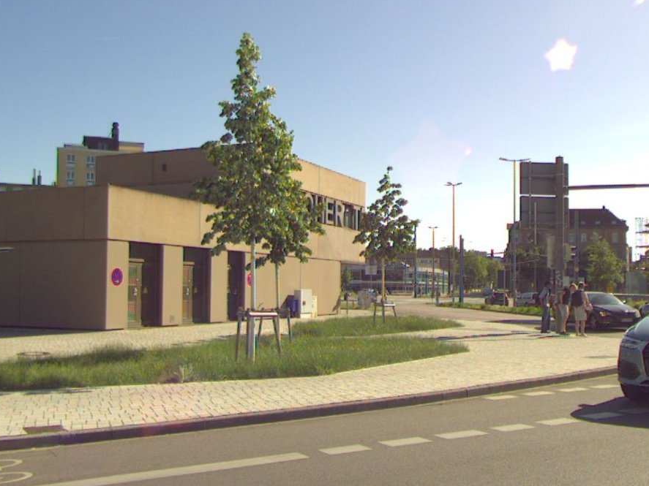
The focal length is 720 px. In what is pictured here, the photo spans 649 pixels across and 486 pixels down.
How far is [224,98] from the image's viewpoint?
45.6 feet

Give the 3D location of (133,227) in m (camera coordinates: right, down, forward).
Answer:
(-6.46, -0.48, 24.48)

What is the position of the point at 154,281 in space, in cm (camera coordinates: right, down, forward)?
(-612, 132, 2597)

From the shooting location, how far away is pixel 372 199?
87.8ft

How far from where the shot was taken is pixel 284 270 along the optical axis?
113 ft

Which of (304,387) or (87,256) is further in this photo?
(87,256)

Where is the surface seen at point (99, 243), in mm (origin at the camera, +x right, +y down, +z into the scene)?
(-7281, 3, 23375)

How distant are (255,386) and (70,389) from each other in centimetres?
255

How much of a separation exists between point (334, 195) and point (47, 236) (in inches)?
719

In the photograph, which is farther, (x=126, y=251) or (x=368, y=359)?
(x=126, y=251)

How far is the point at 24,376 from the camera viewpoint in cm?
1133

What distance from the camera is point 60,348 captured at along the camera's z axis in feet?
56.3

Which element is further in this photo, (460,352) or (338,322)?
(338,322)

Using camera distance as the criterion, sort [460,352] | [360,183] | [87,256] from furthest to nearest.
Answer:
[360,183] → [87,256] → [460,352]

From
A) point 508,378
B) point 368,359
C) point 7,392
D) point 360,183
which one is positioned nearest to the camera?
point 7,392

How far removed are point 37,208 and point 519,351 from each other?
16986 mm

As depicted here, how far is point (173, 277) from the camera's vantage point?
1046 inches

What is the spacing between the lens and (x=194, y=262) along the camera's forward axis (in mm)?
28291

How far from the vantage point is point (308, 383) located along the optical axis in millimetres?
10243

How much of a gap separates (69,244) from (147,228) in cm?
269

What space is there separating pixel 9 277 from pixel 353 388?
18871 mm

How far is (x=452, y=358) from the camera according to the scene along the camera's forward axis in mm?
13967

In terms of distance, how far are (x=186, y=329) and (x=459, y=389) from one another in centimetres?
1426
